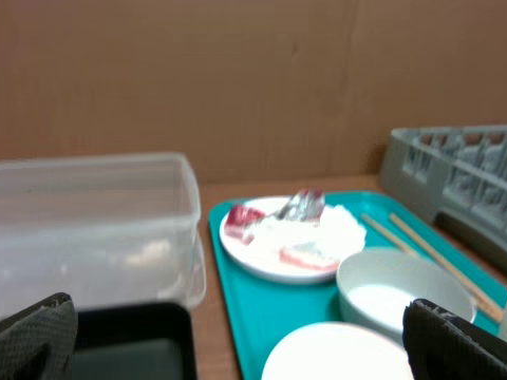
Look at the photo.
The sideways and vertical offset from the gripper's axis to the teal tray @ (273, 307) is 3 cm to the right and 19 cm down.
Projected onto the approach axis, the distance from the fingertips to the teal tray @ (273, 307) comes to 20 cm.
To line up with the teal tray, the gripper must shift right.
